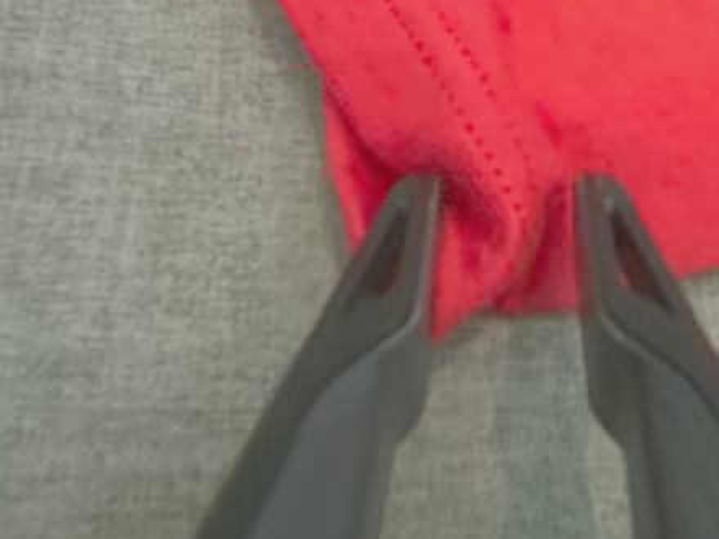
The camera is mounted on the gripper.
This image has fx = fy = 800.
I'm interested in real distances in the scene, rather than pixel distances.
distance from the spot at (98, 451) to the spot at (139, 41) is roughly 0.056 meters
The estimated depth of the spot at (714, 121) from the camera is 0.115 meters.
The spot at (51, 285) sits 0.105 meters from the camera.
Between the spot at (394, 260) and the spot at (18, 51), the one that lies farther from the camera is the spot at (18, 51).
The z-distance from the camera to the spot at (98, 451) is 0.101 meters.
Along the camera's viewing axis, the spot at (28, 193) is 0.108 meters out.
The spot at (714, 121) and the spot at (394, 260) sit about 0.060 meters from each other.
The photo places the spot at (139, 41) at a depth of 0.117 meters.
